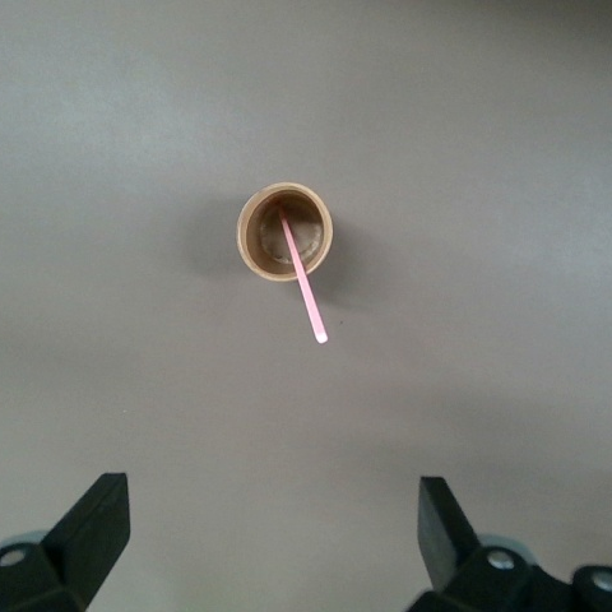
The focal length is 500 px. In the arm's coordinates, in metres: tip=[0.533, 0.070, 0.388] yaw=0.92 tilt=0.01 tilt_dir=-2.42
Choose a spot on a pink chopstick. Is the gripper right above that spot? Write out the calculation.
Pink chopstick: pixel (315, 318)
Going straight down, the gripper lands at: (302, 321)
Gap right in the picture ~ 0.014 m
Gap up in the picture ~ 0.027 m
Picture right, in the arm's axes = (cos(yaw), sin(yaw)) = (cos(0.92), sin(0.92)) = (0.606, 0.796)
Picture up, in the arm's axes = (-sin(yaw), cos(yaw)) = (-0.796, 0.606)
Move = gap right * picture right + gap up * picture up = 0.014 * (0.606, 0.796) + 0.027 * (-0.796, 0.606) = (-0.013, 0.028) m
New position = tip + move = (0.533, 0.070) + (-0.013, 0.028) = (0.520, 0.098) m
Length of the move = sqrt((-0.013)**2 + 0.028**2) = 0.031 m
Lined up (within 0.02 m)? 0.031 >= 0.02, so no
